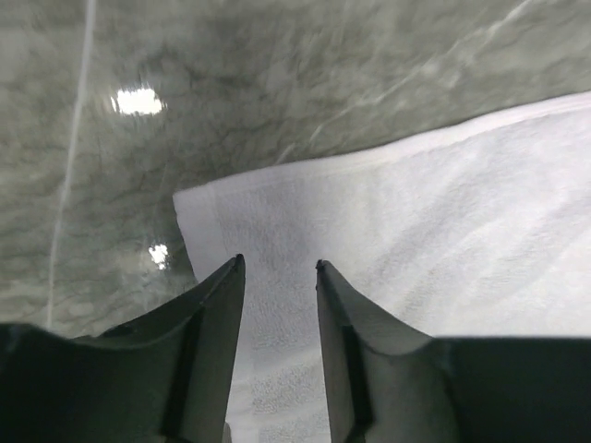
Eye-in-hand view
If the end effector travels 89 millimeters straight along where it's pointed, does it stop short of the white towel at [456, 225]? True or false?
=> False
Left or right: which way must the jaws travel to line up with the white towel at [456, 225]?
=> Easy: right.
